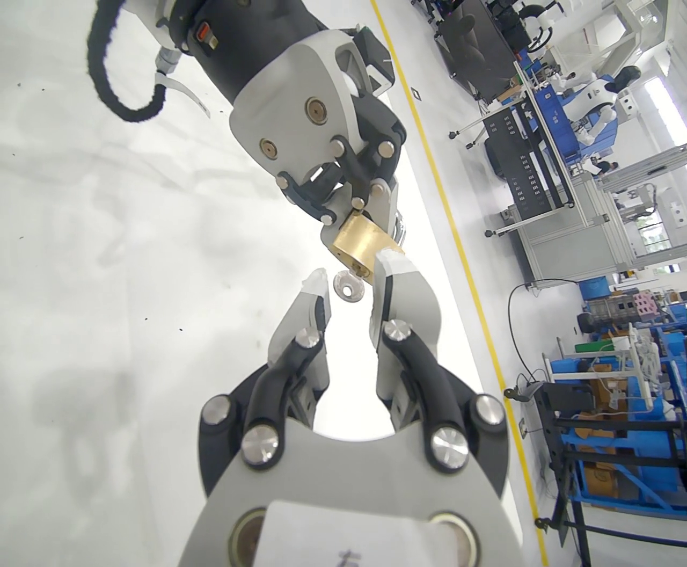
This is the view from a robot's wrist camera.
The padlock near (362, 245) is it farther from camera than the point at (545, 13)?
No

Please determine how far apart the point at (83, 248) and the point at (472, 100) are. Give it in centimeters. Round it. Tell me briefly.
Somewhere around 504 cm.

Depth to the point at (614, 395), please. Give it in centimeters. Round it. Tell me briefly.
205 cm, roughly.

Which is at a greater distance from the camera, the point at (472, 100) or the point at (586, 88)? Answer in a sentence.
The point at (472, 100) is deeper.

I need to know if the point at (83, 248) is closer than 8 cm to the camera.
No

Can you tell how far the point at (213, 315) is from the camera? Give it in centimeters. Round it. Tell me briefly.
23 cm from the camera.

